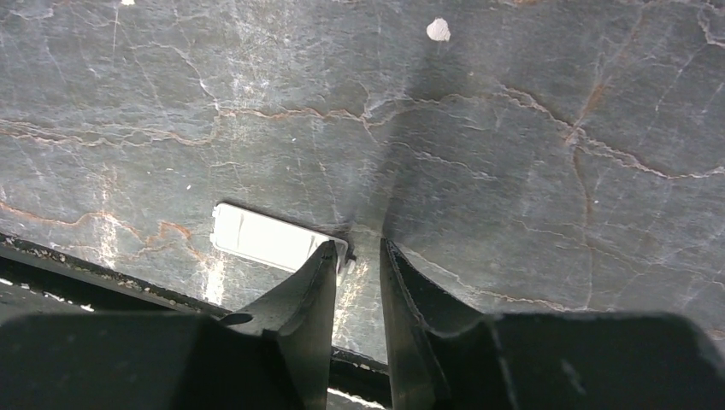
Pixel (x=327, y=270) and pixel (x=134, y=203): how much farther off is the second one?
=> 4.1 cm
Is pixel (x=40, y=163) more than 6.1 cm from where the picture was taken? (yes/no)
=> yes
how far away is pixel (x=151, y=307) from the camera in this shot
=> 19.4 cm
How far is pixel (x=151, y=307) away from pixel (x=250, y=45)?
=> 15.0 cm
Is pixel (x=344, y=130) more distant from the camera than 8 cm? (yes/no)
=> yes
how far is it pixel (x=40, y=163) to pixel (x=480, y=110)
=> 17.5 cm
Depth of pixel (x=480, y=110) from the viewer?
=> 12.1 cm
